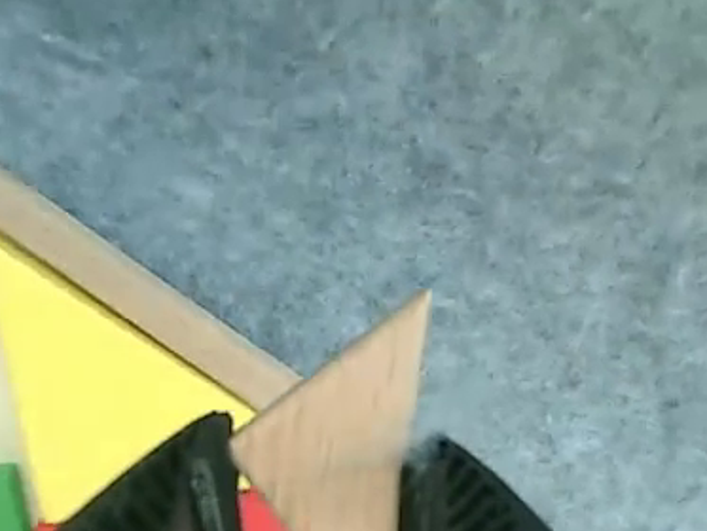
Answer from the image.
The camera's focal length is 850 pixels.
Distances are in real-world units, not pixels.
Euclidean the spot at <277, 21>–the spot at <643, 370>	11.5cm.
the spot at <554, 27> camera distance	18.9cm.
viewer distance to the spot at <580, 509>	20.5cm.
